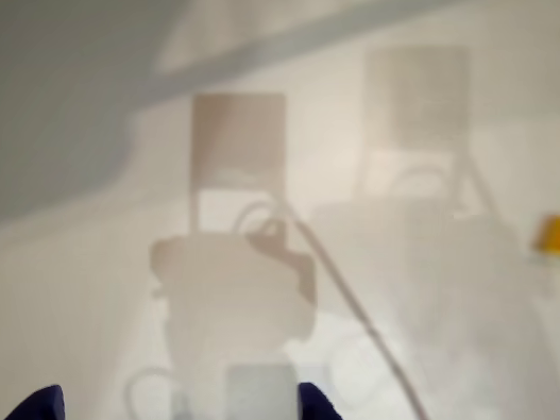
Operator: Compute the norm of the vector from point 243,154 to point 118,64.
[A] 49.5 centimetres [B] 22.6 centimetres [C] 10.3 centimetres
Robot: [C] 10.3 centimetres
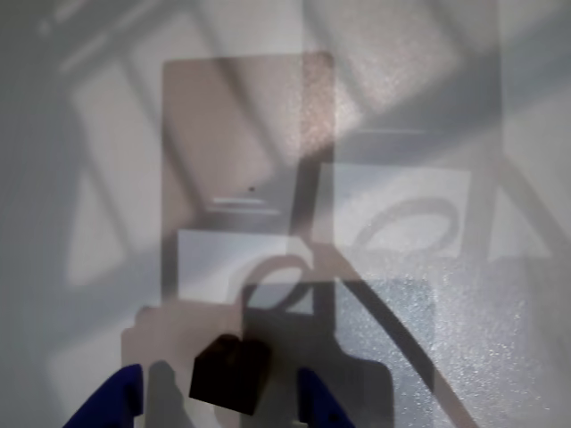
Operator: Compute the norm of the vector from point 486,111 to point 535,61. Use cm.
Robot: 2.0 centimetres.
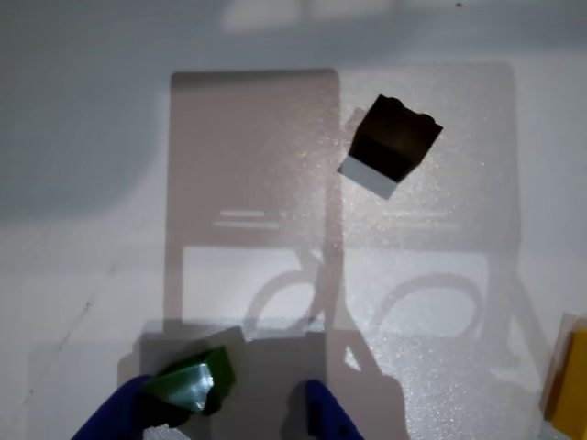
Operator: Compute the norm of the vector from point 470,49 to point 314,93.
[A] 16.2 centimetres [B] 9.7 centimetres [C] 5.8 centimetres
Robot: [C] 5.8 centimetres
